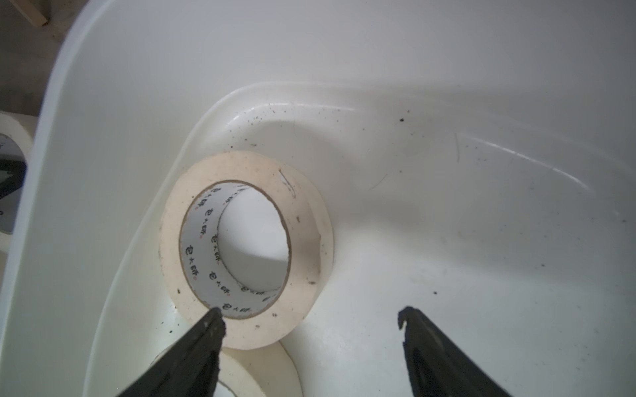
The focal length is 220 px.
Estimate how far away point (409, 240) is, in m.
0.15
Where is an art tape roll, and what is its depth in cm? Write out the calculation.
Location: (261, 315)
Edges: (166, 204), (318, 292)
Size in pixels = sqrt((318 - 166)**2 + (292 - 204)**2) = 176 px
Real size ~ 11.2 cm
Distance = focal length * real size / size in pixels = 220 * 11.2 / 176 = 14.0 cm
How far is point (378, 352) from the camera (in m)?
0.15
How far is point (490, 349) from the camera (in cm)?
13.5
